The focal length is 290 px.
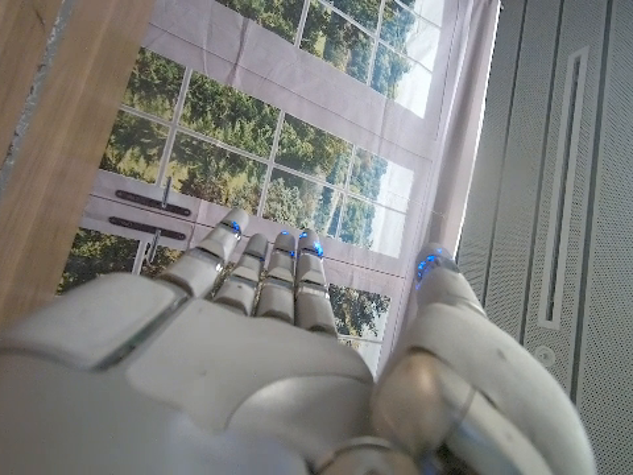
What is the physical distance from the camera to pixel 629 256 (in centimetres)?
101.1

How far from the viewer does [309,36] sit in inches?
27.97

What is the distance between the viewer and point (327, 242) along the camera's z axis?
71.8cm

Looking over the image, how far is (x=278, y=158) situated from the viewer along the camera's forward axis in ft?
2.211

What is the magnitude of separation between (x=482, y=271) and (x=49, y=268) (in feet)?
5.241

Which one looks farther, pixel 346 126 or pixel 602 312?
pixel 602 312

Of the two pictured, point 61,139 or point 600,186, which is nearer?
point 61,139

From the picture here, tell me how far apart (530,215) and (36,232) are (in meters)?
1.656

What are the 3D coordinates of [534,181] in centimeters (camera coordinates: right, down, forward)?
(103.7, -24.4, 137.2)

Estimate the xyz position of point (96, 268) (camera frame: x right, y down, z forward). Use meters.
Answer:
(-0.384, 0.051, 0.530)

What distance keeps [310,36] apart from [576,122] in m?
1.317

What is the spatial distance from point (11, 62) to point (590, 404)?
1563 millimetres

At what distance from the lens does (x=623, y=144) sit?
1.127m

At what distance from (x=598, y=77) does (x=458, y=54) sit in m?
0.905

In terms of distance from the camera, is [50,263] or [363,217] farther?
[363,217]

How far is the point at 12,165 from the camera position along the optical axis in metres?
0.295

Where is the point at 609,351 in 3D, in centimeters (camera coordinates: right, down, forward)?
(102.0, 36.7, 97.9)

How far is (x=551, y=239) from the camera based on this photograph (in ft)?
4.078

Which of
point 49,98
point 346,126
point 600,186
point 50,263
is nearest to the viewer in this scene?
point 49,98

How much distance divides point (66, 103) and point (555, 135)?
174.9cm

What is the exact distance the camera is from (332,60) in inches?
28.86

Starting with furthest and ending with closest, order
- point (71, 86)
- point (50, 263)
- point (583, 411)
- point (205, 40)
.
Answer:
point (583, 411), point (205, 40), point (50, 263), point (71, 86)

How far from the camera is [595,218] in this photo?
1.132 meters
